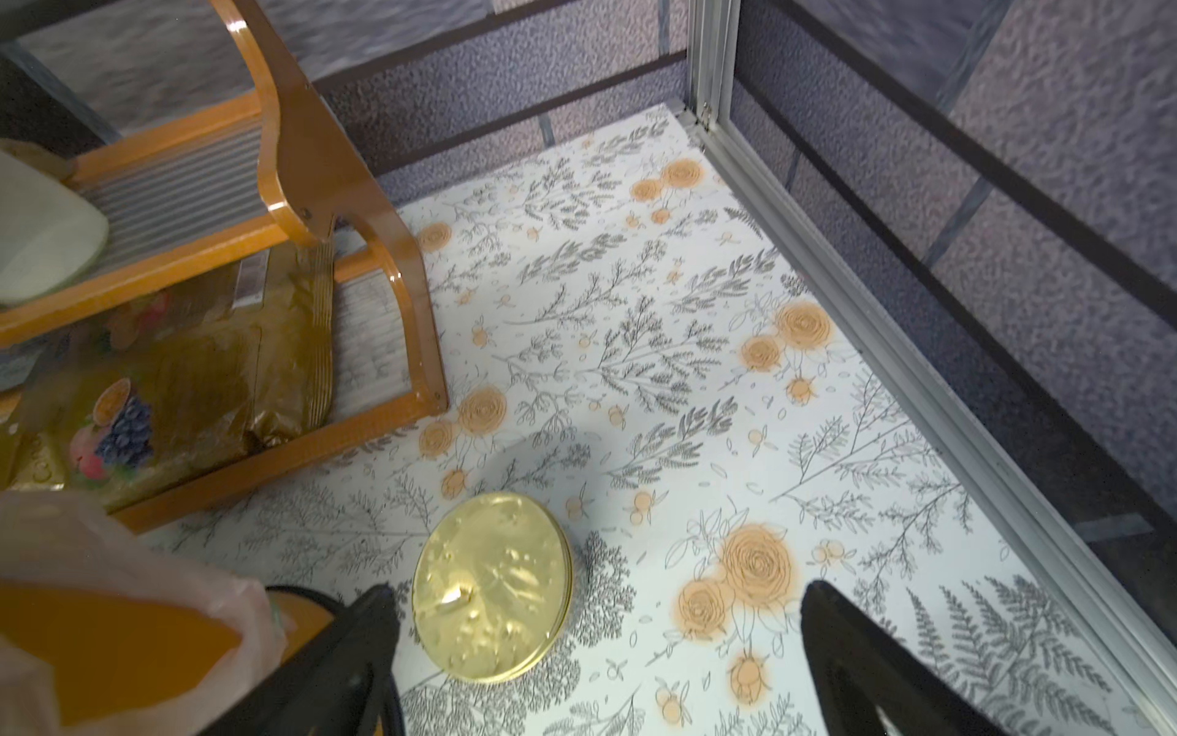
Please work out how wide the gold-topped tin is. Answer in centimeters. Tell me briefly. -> 8.4 centimeters or so.
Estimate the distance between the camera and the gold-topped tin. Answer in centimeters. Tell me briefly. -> Depth: 21.0 centimeters.
